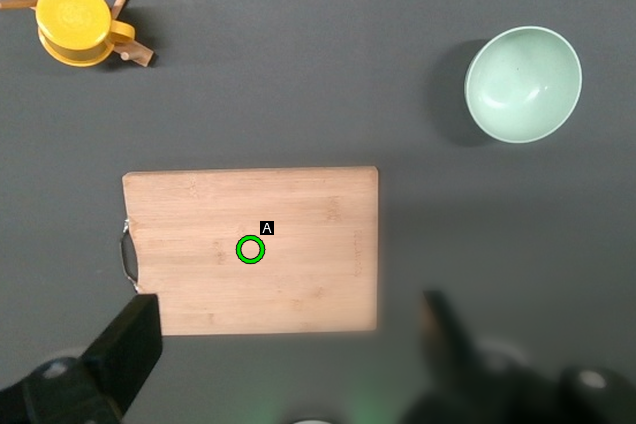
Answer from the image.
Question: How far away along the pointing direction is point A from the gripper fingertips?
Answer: roughly 16.8 inches

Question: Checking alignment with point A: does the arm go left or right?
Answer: left

